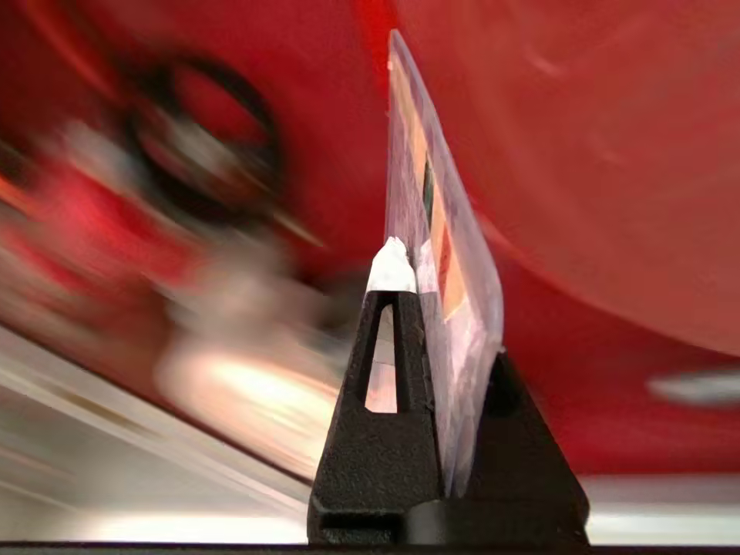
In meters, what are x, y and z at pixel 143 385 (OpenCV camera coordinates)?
(-0.218, 0.104, 0.475)

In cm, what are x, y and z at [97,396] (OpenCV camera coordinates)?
(-24.9, 10.9, 45.0)

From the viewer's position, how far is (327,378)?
0.430 meters

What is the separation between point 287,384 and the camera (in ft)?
1.434

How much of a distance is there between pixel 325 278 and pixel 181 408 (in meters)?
0.213

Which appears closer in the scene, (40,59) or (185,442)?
(40,59)

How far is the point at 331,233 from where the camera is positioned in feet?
1.325

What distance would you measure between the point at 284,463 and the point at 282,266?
10.60 inches

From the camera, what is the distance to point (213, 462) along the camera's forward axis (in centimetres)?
50.4

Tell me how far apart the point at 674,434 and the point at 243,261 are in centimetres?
41.2

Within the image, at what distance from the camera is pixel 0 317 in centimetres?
41.0

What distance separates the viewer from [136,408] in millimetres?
468

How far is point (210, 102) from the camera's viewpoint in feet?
1.129

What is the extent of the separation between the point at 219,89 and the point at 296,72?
0.058 meters

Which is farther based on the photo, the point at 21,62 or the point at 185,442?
the point at 185,442

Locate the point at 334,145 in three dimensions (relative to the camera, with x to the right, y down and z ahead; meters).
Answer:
(-0.025, -0.094, 0.353)

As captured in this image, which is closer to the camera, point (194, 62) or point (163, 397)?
point (194, 62)

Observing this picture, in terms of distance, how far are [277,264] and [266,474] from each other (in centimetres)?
26.9

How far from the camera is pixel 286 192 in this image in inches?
15.11

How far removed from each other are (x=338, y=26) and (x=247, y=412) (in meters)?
0.350

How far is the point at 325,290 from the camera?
1.371 feet
